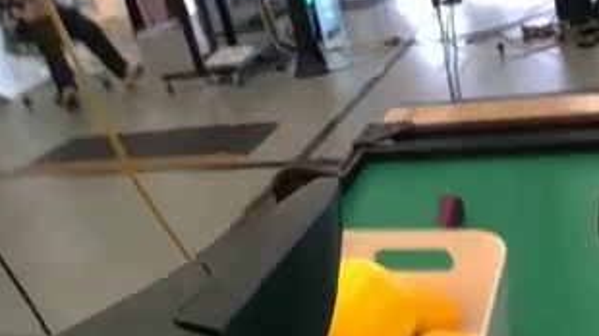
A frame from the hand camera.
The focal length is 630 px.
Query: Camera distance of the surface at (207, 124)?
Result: The camera is 3.630 metres from the surface at (207, 124).
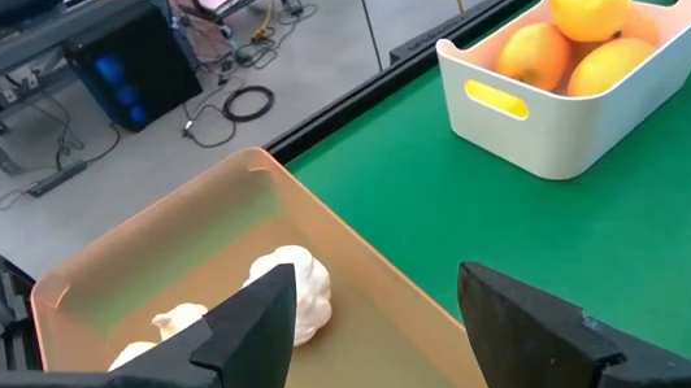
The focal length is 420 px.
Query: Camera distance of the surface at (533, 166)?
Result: The camera is 0.328 metres from the surface at (533, 166).
